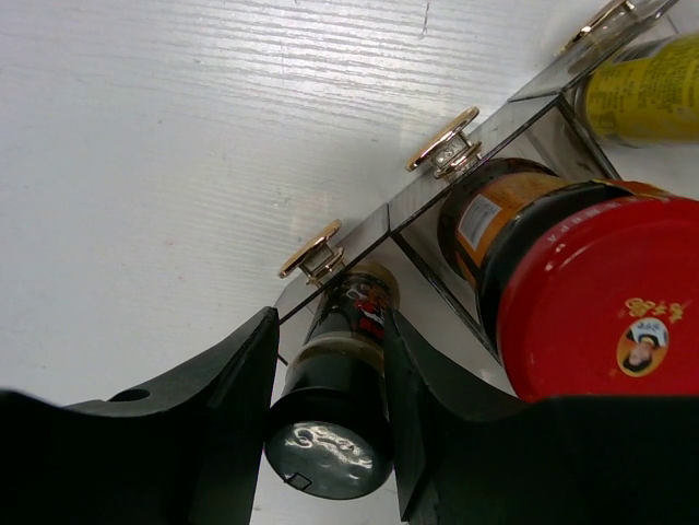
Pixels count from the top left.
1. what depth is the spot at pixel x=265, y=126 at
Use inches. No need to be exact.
9 in
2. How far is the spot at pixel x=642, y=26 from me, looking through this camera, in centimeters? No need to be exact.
15 cm
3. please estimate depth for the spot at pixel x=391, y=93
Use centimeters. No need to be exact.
22 cm
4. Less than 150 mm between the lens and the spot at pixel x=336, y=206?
no
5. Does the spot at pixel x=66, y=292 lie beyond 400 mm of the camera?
no
